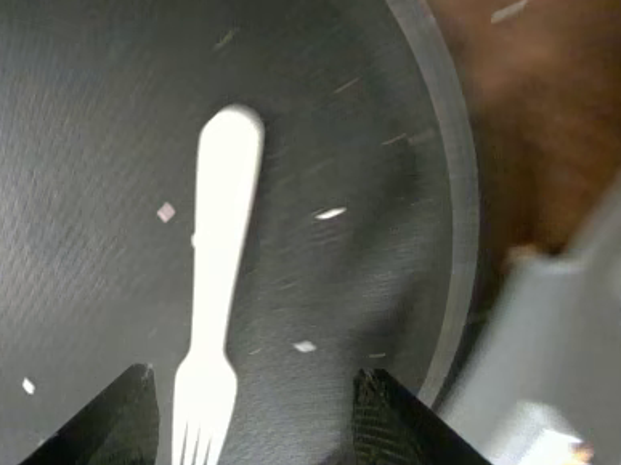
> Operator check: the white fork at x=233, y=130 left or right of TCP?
Left
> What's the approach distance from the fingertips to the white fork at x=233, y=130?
About 5.7 inches
